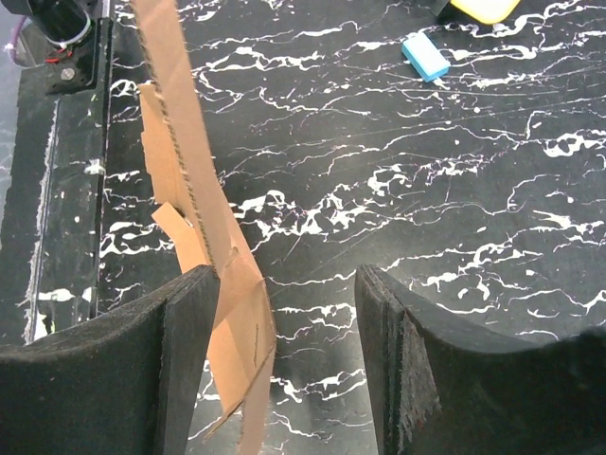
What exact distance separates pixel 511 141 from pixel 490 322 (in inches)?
7.79

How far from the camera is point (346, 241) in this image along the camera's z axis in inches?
15.26

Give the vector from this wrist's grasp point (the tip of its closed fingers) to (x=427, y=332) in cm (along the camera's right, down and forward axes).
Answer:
(3.4, 0.4, -7.2)

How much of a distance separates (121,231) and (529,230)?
436mm

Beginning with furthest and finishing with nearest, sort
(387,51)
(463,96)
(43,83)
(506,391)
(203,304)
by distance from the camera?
1. (43,83)
2. (387,51)
3. (463,96)
4. (203,304)
5. (506,391)

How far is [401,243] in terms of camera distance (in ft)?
1.25

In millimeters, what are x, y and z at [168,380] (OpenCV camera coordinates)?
(-35, 39, 96)

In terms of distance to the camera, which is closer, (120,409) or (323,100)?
(120,409)

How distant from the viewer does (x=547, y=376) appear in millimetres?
43

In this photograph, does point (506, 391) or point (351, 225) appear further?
point (351, 225)

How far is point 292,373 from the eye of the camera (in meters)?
0.35

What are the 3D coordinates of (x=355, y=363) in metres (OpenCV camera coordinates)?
(0.049, 0.124, 0.349)

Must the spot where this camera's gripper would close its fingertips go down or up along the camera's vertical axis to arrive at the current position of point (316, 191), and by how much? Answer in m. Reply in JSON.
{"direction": "up", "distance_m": 0.059}

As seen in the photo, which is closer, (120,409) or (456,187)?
(120,409)

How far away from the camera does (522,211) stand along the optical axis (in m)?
0.38

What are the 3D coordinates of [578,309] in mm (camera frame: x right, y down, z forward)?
(254, 73, 341)

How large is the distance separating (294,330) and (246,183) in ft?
0.56

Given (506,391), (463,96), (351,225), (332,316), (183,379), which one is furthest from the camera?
(463,96)

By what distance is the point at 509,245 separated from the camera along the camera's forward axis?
36.7 cm

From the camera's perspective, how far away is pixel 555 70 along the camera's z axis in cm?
42.4

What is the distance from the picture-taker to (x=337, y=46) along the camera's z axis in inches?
18.48

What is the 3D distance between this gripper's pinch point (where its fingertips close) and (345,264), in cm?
23.7

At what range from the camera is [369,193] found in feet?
1.32

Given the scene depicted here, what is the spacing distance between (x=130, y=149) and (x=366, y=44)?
1.059 ft

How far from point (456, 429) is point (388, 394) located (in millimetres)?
42

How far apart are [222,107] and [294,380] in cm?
32.6

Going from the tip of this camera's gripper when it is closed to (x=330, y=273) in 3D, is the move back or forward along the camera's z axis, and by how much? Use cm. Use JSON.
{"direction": "forward", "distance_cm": 22.9}
